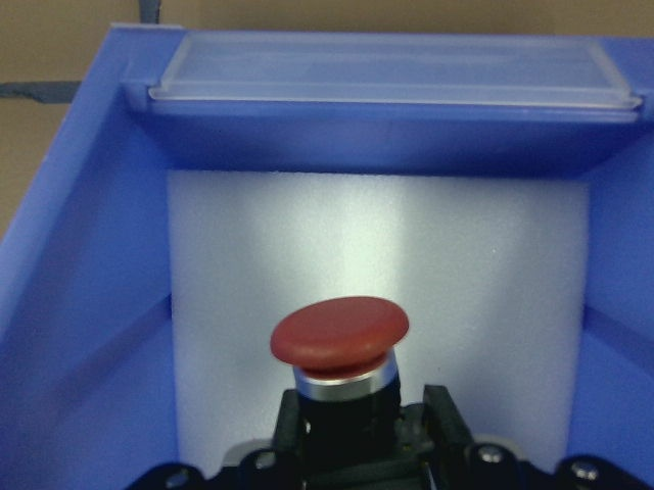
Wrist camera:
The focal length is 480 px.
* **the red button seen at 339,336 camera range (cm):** 13.9
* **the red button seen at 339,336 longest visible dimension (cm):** 4.3
